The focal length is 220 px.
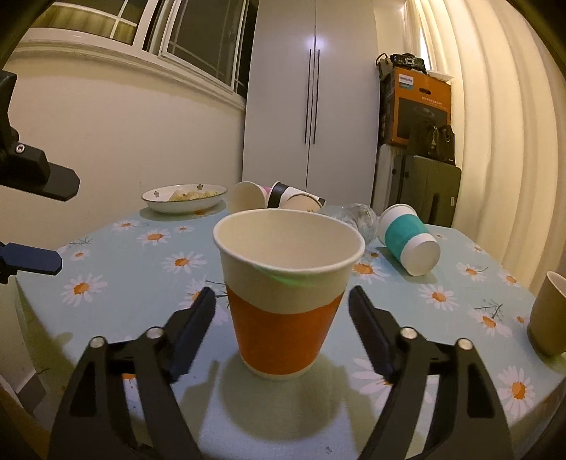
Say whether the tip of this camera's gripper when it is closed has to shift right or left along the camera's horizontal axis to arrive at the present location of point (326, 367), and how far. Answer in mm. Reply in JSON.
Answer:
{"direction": "right", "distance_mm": 30}

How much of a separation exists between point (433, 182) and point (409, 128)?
1.330 feet

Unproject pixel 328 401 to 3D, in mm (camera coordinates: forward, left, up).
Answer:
(99, -29, -99)

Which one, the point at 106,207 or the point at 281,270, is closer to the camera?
the point at 281,270

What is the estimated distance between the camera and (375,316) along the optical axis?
0.267 ft

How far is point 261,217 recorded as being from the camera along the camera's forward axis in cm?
12.8

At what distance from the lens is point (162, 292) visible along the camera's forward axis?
0.606 feet

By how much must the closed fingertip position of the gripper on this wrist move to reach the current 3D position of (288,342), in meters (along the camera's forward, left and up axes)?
(-0.037, -0.003, -0.013)

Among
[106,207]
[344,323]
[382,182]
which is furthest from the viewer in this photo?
[382,182]

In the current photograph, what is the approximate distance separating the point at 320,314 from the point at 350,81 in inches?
67.96

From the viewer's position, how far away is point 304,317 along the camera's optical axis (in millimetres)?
85

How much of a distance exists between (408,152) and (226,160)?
3.899 feet

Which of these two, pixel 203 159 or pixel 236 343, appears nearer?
pixel 236 343

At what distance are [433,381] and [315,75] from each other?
5.793 ft

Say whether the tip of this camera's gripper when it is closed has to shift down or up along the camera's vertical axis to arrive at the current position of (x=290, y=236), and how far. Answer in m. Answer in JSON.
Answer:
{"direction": "up", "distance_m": 0.036}

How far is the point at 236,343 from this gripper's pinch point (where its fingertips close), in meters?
0.054

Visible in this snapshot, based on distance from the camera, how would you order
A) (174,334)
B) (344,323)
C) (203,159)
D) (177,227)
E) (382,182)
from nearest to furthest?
(174,334)
(344,323)
(177,227)
(203,159)
(382,182)

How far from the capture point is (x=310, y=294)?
3.08 inches

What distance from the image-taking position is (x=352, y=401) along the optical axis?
97mm

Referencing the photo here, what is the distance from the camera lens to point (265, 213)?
128mm

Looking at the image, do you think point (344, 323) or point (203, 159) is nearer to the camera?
point (344, 323)

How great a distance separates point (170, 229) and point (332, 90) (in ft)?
5.069

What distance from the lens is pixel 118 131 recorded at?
1.720 ft

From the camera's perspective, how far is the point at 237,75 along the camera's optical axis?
1.278 m

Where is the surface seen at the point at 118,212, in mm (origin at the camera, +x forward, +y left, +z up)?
(612, 577, 81)

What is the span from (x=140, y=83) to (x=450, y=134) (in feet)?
5.077

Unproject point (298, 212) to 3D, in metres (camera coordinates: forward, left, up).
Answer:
(0.131, -0.011, 0.014)
